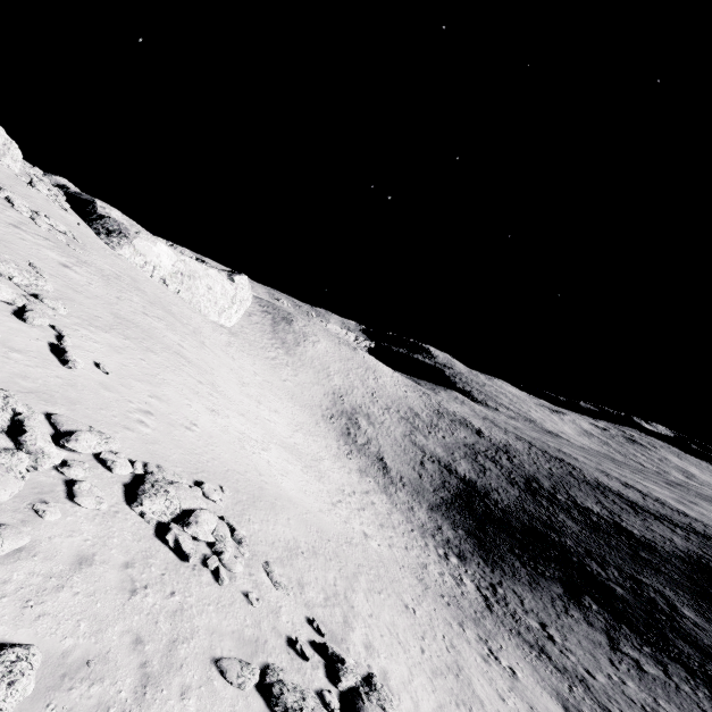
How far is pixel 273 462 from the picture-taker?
23.8m

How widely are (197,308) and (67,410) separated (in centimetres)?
3785

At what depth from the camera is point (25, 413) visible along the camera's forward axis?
924 centimetres

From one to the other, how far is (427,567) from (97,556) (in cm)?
2760

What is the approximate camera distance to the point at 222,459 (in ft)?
57.8

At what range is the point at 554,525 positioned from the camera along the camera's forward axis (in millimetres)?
49080

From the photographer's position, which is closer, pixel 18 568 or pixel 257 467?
pixel 18 568

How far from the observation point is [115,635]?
21.6 feet

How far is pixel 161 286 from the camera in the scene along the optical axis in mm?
41292

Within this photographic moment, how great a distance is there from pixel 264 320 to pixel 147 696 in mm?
64764

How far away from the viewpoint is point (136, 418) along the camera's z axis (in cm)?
1432

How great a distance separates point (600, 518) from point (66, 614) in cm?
6837

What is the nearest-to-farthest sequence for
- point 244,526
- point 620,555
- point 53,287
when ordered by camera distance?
point 244,526
point 53,287
point 620,555

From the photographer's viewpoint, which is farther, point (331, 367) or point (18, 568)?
point (331, 367)

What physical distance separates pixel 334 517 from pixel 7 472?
798 inches

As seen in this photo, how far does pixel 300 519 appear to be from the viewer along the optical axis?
770 inches

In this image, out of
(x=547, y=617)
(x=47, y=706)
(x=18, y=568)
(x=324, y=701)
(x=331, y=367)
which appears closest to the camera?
(x=47, y=706)

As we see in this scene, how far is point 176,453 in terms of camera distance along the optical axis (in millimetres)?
14575

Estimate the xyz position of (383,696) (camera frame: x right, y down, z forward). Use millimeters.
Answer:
(737, 9286, 9864)

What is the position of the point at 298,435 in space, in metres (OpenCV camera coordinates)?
(-6.17, 8.50, 38.59)

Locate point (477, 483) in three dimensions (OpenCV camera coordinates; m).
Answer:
(18.61, 19.58, 55.70)

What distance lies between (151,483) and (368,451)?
4207cm
